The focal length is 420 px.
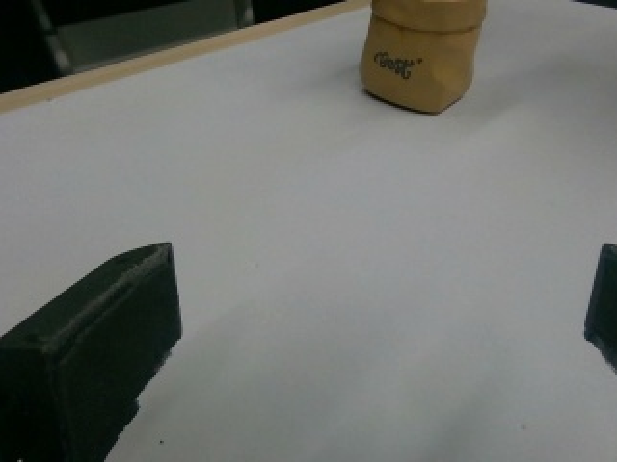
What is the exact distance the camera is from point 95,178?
25.6cm

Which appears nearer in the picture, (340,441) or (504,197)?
(340,441)

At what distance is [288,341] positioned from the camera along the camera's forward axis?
0.546 ft

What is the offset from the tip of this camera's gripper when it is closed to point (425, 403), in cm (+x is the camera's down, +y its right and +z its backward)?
(5.4, 2.2, -3.3)

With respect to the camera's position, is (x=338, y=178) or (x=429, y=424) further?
(x=338, y=178)

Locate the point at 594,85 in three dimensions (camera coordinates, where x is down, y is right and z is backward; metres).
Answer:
(-0.126, 0.247, -0.339)

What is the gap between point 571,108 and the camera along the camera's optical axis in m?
0.308

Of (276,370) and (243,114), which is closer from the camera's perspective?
(276,370)

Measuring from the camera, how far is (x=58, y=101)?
0.336 meters

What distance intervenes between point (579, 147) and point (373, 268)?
0.184m

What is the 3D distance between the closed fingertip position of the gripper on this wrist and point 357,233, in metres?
0.100

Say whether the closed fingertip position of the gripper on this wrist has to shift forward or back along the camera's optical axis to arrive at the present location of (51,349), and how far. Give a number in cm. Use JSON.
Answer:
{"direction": "back", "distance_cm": 5.4}

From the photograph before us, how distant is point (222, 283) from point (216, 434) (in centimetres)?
6.6

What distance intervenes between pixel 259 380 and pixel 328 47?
351mm

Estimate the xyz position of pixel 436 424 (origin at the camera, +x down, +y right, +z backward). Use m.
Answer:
(0.066, 0.044, -0.139)

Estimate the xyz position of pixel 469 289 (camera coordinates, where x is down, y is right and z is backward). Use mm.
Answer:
(26, 72, -181)

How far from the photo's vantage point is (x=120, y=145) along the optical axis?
0.930 ft

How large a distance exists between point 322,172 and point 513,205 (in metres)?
0.111

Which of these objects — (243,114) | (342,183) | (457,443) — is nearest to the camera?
(457,443)

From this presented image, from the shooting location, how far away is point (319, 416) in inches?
5.64

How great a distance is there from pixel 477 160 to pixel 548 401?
0.521ft

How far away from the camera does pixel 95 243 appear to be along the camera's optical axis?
21.3 centimetres

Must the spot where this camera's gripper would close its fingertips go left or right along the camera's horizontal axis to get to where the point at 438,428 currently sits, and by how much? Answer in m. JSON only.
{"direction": "right", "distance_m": 0.024}

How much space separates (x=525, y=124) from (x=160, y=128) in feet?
0.852

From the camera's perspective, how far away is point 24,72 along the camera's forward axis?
1.317 meters

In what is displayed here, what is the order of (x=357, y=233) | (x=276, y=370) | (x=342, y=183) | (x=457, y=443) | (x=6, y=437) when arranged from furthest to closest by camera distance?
(x=342, y=183), (x=357, y=233), (x=276, y=370), (x=457, y=443), (x=6, y=437)

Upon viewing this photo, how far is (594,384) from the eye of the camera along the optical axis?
0.145 metres
